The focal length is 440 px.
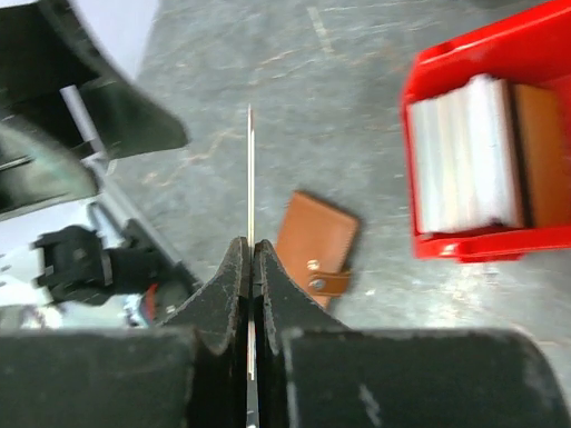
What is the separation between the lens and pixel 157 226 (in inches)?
23.94

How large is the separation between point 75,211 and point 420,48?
69.3cm

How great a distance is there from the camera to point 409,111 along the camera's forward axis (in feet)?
0.952

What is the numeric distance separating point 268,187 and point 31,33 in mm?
266

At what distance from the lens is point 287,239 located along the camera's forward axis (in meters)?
0.411

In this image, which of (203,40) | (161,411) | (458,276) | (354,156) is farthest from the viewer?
(203,40)

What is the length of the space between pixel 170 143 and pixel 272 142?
0.230 meters

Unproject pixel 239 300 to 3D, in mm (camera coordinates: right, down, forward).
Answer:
(-10, 18, 92)

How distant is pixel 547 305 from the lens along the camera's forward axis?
0.905 ft

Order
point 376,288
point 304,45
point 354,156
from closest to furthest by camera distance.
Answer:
point 376,288 → point 354,156 → point 304,45

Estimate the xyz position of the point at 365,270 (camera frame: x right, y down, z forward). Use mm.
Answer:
(66, 47, 367)

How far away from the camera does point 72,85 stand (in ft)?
0.814

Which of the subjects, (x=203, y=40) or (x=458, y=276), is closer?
(x=458, y=276)

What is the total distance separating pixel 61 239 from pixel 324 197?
0.311 m

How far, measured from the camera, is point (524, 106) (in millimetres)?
258

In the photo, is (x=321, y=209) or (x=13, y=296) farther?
(x=13, y=296)

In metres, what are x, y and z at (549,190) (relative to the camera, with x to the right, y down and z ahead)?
(0.150, -0.014, 0.256)

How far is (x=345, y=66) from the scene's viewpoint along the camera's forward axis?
1.299 ft

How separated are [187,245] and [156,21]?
37.0 cm

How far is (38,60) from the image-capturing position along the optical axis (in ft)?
0.771

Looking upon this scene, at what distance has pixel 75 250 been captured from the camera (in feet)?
1.605

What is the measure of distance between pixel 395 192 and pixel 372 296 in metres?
0.085
